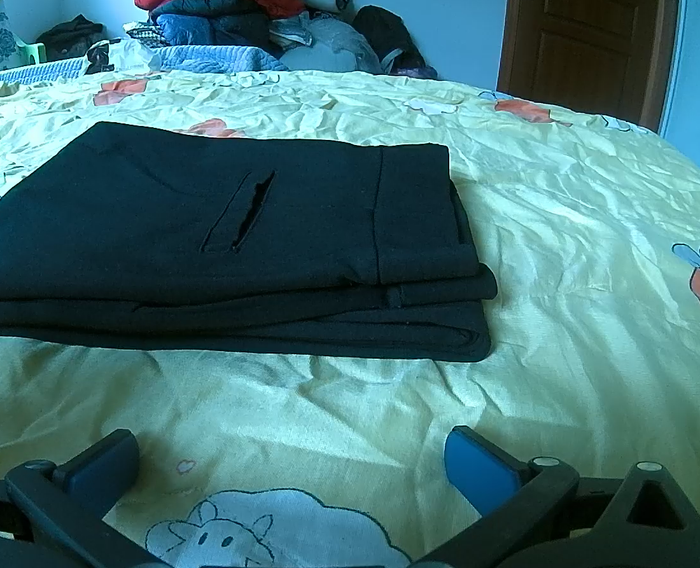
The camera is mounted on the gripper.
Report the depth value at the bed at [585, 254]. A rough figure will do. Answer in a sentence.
From the viewpoint of this photo, the bed at [585, 254] is 10in away.

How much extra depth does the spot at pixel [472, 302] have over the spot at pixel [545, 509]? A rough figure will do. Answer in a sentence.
The front-to-back separation from the spot at pixel [545, 509] back to the spot at pixel [472, 302] is 5in.

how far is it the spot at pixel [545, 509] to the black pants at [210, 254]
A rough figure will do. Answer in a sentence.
The segment joining the spot at pixel [545, 509] and the black pants at [210, 254] has a length of 6in.

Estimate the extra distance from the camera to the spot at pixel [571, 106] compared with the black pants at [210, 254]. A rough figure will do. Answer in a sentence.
Along the optical axis, the spot at pixel [571, 106] is offset behind the black pants at [210, 254] by 78in.

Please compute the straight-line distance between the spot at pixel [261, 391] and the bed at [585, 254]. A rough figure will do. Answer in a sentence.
Between the spot at pixel [261, 391] and the bed at [585, 254], the distance is 8in.

